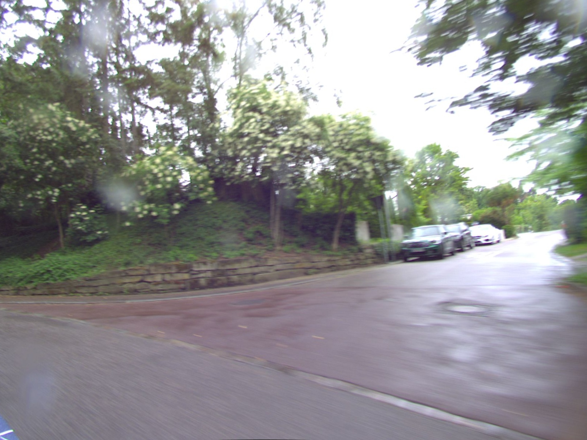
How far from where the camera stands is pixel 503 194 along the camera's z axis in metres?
40.0

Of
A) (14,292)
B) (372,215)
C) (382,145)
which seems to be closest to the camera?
(14,292)

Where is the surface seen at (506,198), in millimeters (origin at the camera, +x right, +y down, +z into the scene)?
(22057, -2177, 39761)

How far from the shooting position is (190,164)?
11.4 meters

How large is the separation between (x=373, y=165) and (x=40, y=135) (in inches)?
487

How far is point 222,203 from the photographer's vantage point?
50.1 feet

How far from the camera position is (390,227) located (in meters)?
20.8

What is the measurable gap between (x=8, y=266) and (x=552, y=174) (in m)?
18.7

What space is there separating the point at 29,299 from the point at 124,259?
2.79m

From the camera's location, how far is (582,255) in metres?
11.3

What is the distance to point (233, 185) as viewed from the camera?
1557cm

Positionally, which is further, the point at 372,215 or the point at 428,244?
the point at 372,215

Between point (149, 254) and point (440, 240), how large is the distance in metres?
12.2

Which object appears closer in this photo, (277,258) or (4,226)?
(277,258)

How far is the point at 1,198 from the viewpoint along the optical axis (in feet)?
45.2

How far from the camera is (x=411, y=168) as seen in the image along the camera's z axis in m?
16.1

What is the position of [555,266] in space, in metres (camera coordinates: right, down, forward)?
(6.65, 1.14, 9.86)

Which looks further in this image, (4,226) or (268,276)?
(4,226)

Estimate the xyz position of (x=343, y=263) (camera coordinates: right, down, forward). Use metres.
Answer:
(1.95, 1.66, 14.62)

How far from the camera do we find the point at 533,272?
9.09 m

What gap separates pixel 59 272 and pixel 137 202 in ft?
12.4

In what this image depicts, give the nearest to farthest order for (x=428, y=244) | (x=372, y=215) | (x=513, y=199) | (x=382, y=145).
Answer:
(x=382, y=145), (x=428, y=244), (x=372, y=215), (x=513, y=199)

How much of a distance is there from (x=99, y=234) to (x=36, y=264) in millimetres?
2282
